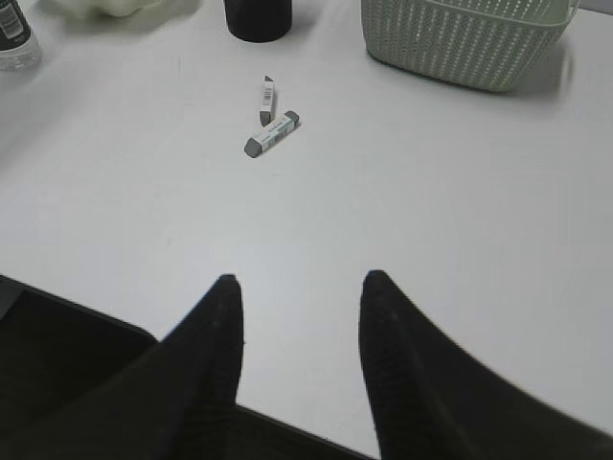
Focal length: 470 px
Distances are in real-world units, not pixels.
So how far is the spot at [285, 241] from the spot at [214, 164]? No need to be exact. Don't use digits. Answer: One hundred five millimetres.
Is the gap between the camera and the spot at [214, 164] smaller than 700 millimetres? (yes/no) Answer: Yes.
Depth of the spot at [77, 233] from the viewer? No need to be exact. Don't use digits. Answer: Three hundred eighty-three millimetres.
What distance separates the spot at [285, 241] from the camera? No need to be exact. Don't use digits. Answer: Three hundred eighty millimetres.
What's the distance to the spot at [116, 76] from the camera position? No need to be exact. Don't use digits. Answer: Four hundred ninety millimetres.
